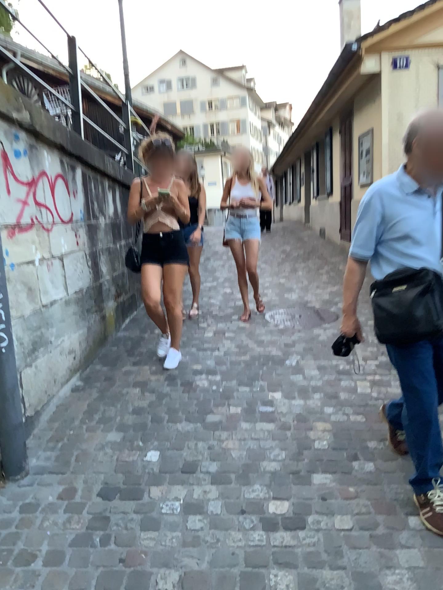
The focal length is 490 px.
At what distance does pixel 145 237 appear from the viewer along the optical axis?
3570mm

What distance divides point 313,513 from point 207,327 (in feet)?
9.22

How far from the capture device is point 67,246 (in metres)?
3.40

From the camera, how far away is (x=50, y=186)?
3.12 meters

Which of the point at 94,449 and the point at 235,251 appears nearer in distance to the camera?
the point at 94,449

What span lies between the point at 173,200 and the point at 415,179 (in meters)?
2.02

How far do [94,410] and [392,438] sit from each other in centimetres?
173

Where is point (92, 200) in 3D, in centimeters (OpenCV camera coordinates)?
(-106, -73, 408)

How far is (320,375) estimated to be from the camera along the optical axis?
3.47m

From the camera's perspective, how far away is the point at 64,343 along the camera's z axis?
3254mm

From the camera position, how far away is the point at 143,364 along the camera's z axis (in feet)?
12.5

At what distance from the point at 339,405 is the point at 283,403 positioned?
1.10ft

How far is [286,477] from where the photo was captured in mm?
2270

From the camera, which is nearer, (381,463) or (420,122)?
(420,122)

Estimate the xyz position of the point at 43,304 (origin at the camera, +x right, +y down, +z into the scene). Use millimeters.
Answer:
(-1049, 93, 2920)

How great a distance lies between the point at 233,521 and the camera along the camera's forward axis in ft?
6.49

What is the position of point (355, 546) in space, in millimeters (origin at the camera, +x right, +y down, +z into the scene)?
(501, 958, 1827)

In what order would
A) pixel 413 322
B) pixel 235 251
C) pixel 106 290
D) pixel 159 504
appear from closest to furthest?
pixel 413 322 → pixel 159 504 → pixel 106 290 → pixel 235 251

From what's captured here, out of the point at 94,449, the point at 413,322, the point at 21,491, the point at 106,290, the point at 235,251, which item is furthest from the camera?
the point at 235,251

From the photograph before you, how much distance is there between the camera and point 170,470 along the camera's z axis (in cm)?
235

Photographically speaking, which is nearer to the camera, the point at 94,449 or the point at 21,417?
the point at 21,417

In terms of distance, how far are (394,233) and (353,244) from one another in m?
0.18

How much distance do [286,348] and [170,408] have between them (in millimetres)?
1373
